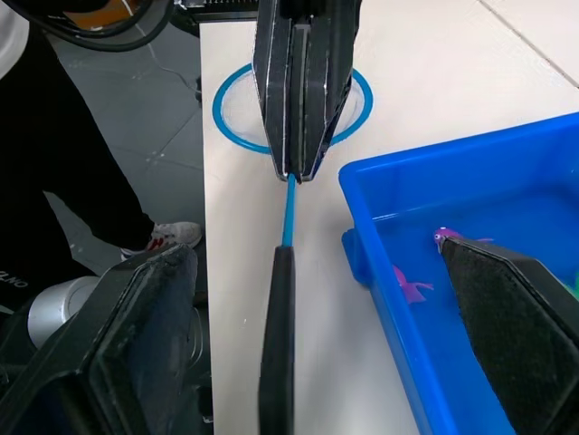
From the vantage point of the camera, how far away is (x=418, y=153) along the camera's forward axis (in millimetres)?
229

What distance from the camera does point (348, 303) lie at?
0.791ft

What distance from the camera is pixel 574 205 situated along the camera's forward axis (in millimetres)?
255

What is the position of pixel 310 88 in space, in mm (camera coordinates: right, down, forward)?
(7, -41, 115)

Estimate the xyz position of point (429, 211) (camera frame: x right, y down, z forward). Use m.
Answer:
(0.105, -0.003, 0.265)

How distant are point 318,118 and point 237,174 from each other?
22.4 cm

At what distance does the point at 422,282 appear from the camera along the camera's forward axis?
9.28 inches

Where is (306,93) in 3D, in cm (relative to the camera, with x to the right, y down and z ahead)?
(0.5, -4.0, 11.5)

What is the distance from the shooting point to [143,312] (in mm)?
64

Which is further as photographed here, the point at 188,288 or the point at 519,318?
the point at 188,288

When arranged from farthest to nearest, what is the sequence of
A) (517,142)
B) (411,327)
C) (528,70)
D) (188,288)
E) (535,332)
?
(528,70)
(517,142)
(411,327)
(188,288)
(535,332)

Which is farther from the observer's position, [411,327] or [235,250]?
[235,250]

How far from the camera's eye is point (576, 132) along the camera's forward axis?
23.3cm

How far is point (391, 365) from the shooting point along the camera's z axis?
0.212m

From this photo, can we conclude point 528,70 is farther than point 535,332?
Yes

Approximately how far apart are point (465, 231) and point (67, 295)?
14.87 inches

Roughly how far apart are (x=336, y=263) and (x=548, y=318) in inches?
7.93

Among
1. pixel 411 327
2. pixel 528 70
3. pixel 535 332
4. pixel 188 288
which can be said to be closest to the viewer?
pixel 535 332

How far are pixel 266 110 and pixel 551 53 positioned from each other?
0.431 m

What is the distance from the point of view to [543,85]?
357 millimetres

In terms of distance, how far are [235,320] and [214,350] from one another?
0.079ft

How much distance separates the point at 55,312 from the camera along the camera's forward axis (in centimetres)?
34.2

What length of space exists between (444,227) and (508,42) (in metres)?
0.302
